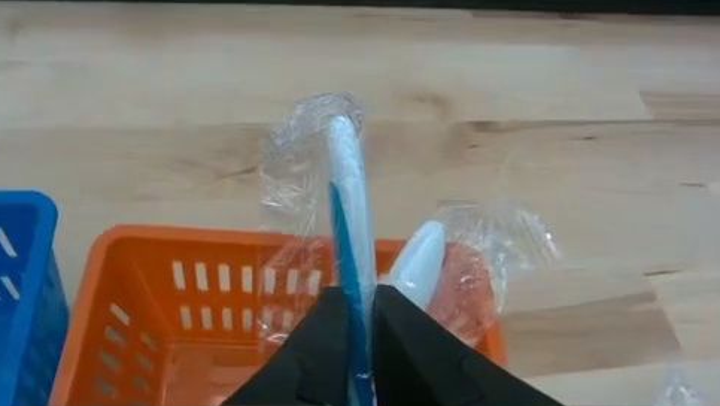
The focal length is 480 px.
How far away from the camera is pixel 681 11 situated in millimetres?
355

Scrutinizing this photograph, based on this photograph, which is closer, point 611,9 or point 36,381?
point 36,381

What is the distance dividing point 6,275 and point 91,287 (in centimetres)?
5.9

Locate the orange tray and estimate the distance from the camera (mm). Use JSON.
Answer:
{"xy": [146, 323], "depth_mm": 147}

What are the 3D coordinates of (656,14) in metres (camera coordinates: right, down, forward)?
(0.203, -0.129, 0.352)

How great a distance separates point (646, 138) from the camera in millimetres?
279

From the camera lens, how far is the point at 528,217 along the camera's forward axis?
9.17 inches

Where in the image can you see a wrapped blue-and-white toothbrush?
[346, 202]

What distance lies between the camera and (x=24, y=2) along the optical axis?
253 millimetres

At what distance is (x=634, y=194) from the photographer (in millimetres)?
253

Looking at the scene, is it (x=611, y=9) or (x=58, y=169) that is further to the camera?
(x=611, y=9)

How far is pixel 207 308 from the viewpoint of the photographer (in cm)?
15.3

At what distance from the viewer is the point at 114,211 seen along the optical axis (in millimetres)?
195

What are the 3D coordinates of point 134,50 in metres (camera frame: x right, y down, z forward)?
(-0.119, -0.081, 0.248)

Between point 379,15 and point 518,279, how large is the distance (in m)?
0.178

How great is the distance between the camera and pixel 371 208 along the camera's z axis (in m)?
0.220

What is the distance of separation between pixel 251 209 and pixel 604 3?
0.281 metres

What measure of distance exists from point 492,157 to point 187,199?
0.150 metres

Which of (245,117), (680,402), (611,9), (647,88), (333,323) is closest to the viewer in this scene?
(333,323)
